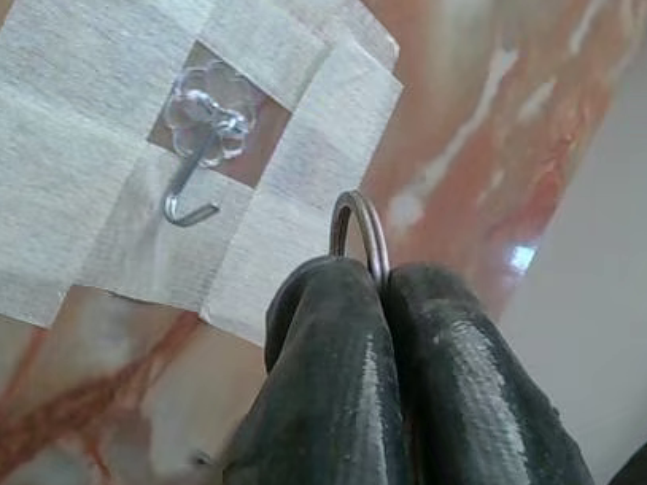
Depth of the spot at pixel (x=175, y=145) from the viewer? Give it in millimeters. 146 mm.
Camera-to-spot at pixel (x=468, y=264) range? Give it in millimeters. 256 mm.
Check if the spot at pixel (x=8, y=145) is closer to camera than the spot at pixel (x=463, y=161). Yes.
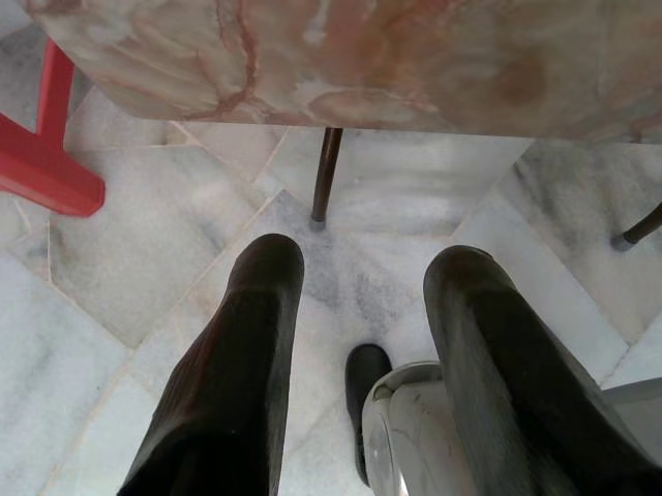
Depth of the spot at pixel (x=266, y=20) from the viewer? Give it in millimeters. 277 mm.
Camera-to-spot at pixel (x=632, y=129) range? Give it in millimeters. 402 mm.
Check if the spot at pixel (x=619, y=273) is closer to camera than the spot at pixel (x=469, y=105). No.
